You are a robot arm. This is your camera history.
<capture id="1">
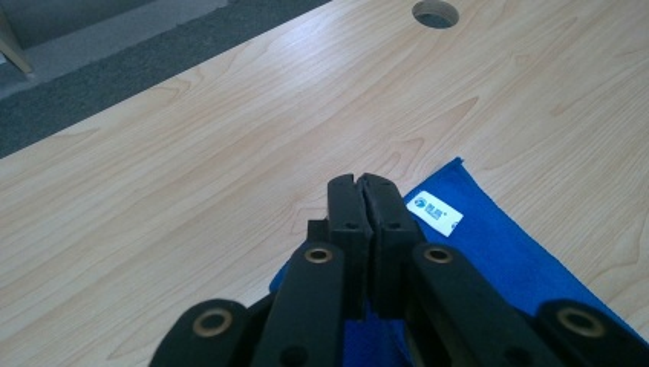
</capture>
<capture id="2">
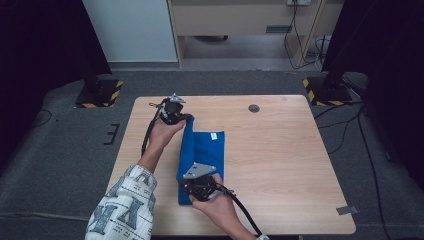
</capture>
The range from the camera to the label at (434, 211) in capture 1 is 230 mm.
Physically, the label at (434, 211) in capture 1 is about 34 mm in length.
